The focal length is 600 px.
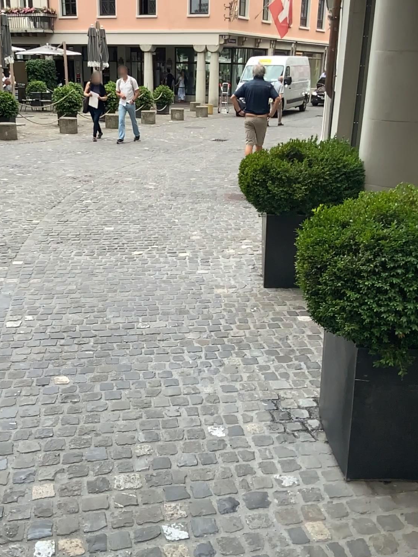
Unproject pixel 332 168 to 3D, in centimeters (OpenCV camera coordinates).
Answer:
(90, -81, 446)

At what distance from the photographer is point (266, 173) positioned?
4.58m

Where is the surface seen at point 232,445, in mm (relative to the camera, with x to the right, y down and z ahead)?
(106, 748, 2686)

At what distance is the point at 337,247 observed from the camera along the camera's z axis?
2260mm

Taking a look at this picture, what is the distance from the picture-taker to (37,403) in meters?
3.02

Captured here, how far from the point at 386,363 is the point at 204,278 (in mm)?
2860

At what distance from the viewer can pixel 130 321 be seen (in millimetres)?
4088

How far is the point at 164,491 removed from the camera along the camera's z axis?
7.79 feet

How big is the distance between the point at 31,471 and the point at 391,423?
4.83 feet

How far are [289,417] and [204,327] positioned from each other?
3.97ft

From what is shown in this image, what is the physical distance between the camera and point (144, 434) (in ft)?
9.07

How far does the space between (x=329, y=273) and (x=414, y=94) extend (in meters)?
2.46

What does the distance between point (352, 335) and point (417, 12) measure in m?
2.77

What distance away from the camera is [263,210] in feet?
15.4

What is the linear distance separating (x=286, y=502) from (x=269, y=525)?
0.15 metres

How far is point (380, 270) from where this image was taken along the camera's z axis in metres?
2.14

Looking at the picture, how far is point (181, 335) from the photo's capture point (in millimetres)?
3867

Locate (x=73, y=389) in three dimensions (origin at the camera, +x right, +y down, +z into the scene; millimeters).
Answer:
(-716, 589, 3169)
